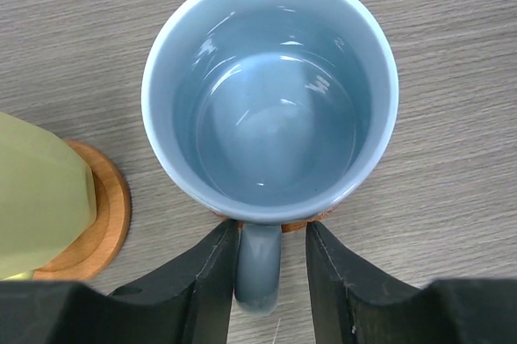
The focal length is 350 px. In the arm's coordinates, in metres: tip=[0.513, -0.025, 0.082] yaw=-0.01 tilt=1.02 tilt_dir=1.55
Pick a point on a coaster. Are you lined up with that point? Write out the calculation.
Coaster: at (94, 249)
Going straight down, the gripper lands at: (271, 226)
Gap right in the image ≈ -0.106 m
Gap up in the image ≈ -0.012 m
Image right, in the arm's axes = (cos(yaw), sin(yaw)) = (cos(-0.01), sin(-0.01)) = (1.000, -0.010)
Image up, in the arm's axes = (-sin(yaw), cos(yaw)) = (0.010, 1.000)
Move = gap right × image right + gap up × image up = -0.106 × (1.000, -0.010) + (-0.012) × (0.010, 1.000) = (-0.106, -0.011) m
Goal = tip + move = (0.513, -0.025) + (-0.106, -0.011) = (0.407, -0.036) m
Distance to move = √((-0.106)² + (-0.011)²) = 0.107 m
Lined up (within 0.02 m)? 0.107 ≥ 0.02, so no
